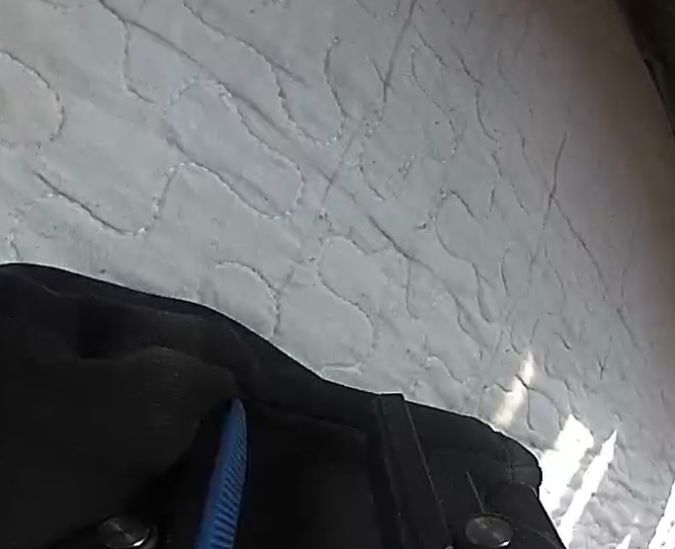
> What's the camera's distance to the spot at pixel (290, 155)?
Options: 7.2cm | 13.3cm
13.3cm
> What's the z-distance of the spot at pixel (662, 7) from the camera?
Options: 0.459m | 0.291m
0.291m
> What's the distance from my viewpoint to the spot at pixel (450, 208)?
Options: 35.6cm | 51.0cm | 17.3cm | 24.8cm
17.3cm
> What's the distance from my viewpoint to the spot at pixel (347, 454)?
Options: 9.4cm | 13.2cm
13.2cm
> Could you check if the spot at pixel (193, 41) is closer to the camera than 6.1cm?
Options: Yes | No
No
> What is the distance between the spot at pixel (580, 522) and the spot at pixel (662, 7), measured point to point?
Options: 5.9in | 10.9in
10.9in
